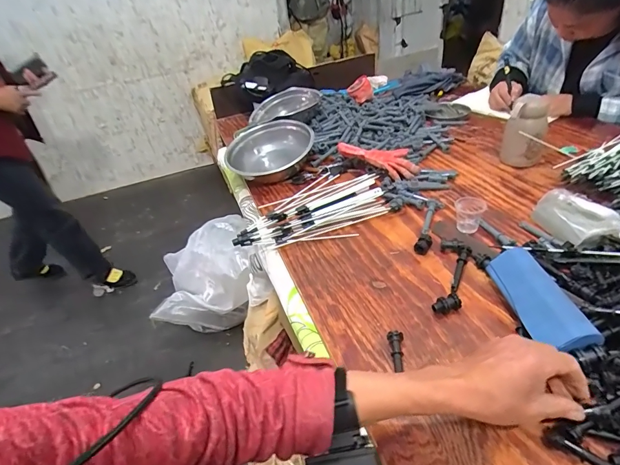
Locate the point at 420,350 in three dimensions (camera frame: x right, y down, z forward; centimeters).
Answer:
(14.6, 15.6, 49.3)

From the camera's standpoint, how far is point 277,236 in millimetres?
719

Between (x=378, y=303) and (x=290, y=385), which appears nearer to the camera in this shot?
(x=290, y=385)

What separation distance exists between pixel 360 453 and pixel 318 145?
0.808 m

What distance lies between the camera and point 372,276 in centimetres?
61.2

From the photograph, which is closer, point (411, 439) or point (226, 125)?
point (411, 439)

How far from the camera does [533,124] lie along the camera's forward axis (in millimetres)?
808

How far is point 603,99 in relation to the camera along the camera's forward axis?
40.48 inches

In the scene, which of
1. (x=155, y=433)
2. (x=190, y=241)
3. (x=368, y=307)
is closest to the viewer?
(x=155, y=433)

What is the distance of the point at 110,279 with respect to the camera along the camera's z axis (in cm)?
207.2

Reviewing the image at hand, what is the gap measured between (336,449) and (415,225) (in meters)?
0.455

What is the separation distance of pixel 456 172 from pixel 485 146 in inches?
6.80

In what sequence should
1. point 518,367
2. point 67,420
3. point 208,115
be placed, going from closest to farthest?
point 67,420, point 518,367, point 208,115

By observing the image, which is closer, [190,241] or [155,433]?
[155,433]

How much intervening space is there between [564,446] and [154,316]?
1.415m

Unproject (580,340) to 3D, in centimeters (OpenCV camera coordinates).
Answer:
(29.8, 11.8, 40.9)

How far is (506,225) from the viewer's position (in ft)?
2.207

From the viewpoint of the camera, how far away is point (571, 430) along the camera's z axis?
36.9 centimetres

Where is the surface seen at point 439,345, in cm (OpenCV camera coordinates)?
(17.1, 14.9, 49.1)

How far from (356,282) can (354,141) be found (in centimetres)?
53.4

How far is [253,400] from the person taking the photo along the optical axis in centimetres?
34.4

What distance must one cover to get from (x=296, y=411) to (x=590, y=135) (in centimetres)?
108.4

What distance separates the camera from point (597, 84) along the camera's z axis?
1.032 meters
